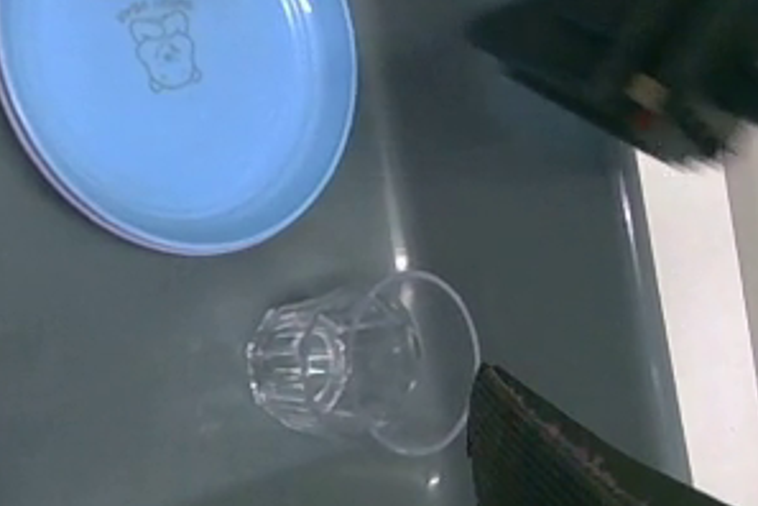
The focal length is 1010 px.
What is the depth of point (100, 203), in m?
0.446
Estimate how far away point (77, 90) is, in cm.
45.1
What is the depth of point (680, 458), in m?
0.485
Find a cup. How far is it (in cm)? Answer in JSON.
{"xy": [381, 361], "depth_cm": 56.1}
